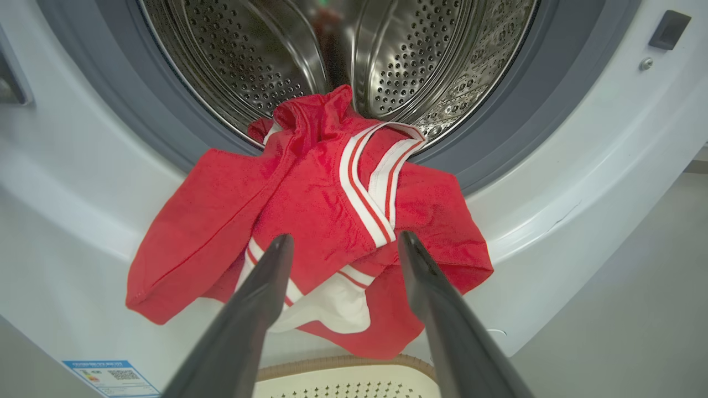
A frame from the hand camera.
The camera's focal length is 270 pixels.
How much farther into the scene does pixel (456, 94) lie than the blue label at (111, 379)? -> About 22.4 centimeters
Can you tell if pixel (84, 232) is closer to the camera than pixel (493, 139)? -> Yes
Judging by depth only, is pixel (47, 172) nearer to the viewer than the grey seal at (525, 110)? -> Yes
Is pixel (645, 71) more distant from the camera than 8 centimeters? -> Yes
